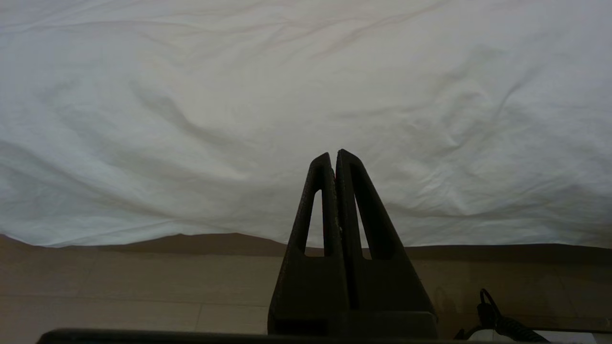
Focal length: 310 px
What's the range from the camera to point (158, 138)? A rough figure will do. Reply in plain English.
The distance from the camera to point (158, 138) is 0.35 m.
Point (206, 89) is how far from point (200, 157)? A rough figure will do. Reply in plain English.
The actual distance between point (200, 157) and point (206, 89) is close to 0.08 m.
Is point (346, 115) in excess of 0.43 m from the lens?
no
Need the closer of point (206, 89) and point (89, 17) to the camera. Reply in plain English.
Of point (206, 89) and point (89, 17), the camera is closer to point (206, 89).
